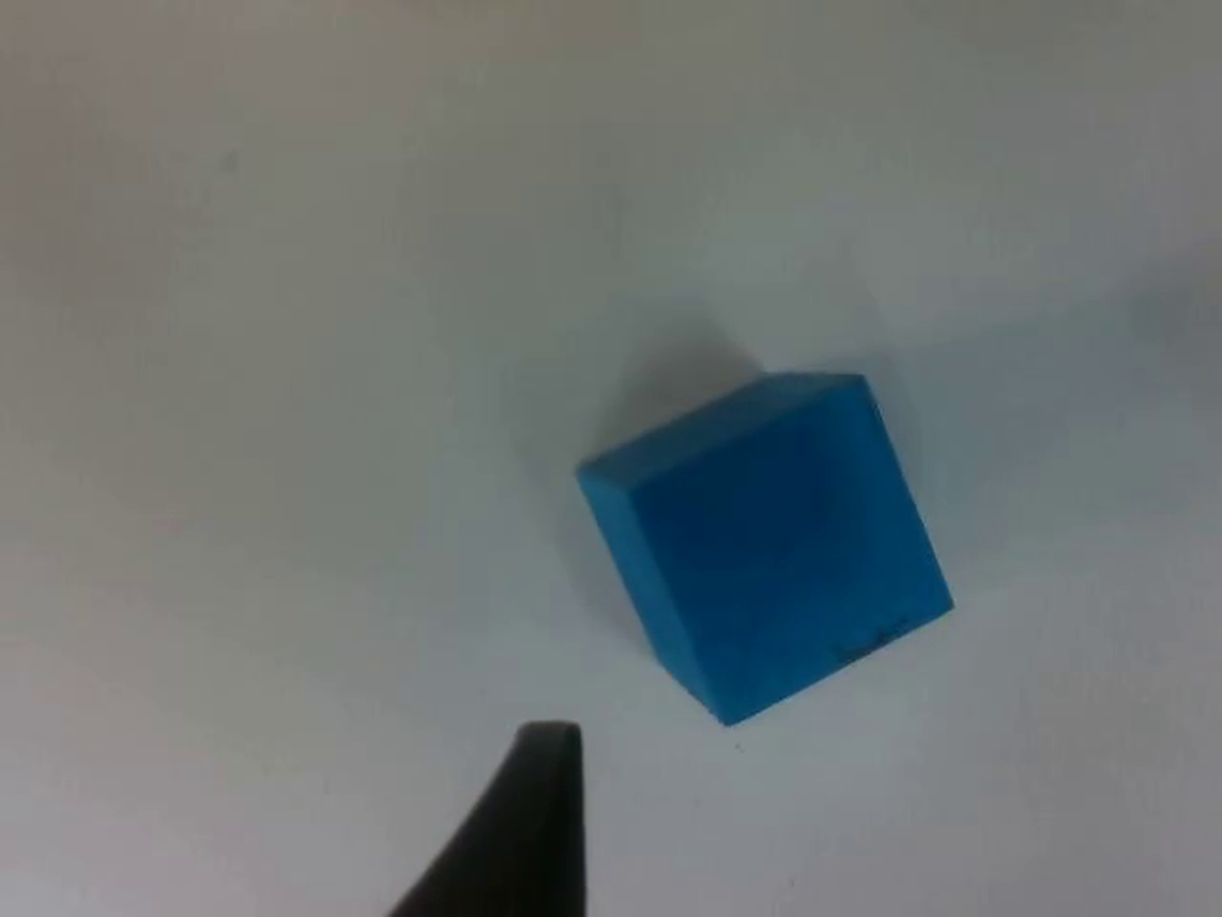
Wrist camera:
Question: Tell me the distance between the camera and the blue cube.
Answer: I'd say 0.212 m.

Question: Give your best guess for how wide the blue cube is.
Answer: It's about 0.061 m across.

